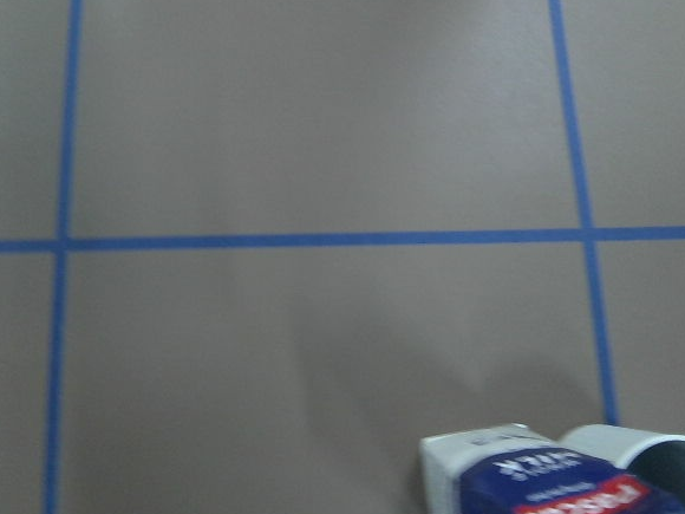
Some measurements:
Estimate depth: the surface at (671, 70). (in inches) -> 17.3 inches
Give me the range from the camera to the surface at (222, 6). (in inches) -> 17.8 inches
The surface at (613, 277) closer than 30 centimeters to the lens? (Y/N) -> N
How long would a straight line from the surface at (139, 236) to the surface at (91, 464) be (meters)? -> 0.168 meters
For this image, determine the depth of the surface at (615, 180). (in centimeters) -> 42.3 centimeters
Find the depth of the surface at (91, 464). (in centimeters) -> 38.6 centimeters
